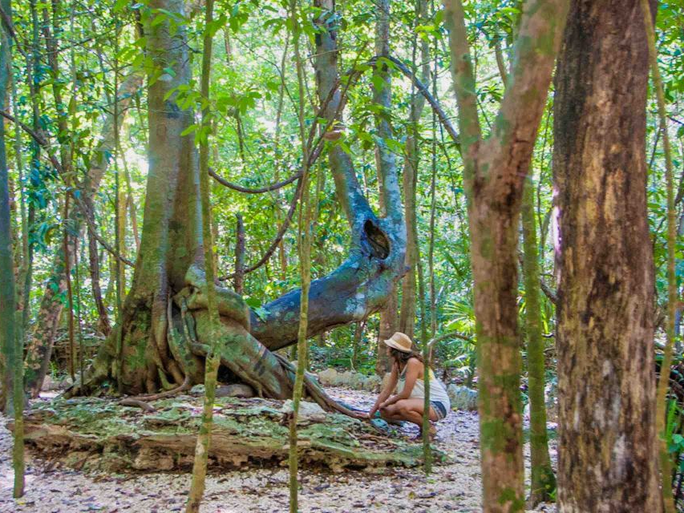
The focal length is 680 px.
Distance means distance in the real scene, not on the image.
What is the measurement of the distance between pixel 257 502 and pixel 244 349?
1770 mm

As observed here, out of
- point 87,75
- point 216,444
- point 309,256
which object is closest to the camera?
point 309,256

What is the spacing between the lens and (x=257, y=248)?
1089cm

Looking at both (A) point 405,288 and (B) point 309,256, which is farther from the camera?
(A) point 405,288

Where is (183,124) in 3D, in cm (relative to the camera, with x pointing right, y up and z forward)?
(-147, 122, 628)

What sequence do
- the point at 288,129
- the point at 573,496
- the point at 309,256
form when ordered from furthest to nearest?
1. the point at 288,129
2. the point at 309,256
3. the point at 573,496

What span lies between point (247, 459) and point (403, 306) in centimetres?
430

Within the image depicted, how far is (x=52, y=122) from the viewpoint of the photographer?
249 inches

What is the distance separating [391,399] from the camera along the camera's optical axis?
5387 mm

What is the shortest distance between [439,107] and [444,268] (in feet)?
27.4

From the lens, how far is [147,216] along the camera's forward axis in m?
6.10

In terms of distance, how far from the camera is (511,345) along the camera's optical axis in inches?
64.8

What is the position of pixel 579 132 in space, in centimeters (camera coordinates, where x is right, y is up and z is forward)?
(88, 46, 253)

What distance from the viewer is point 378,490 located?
420 cm

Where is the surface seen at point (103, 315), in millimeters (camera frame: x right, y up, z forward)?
(-2439, -602, 6904)

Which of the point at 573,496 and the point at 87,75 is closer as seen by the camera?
the point at 573,496

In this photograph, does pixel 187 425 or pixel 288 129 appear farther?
pixel 288 129

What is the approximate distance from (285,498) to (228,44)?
11879 mm

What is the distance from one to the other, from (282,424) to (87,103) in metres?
3.32

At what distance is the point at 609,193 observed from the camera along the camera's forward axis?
2.46 m

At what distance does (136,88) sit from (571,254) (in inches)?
310

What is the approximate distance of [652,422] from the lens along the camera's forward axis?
7.93 feet

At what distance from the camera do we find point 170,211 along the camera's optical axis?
6131 mm
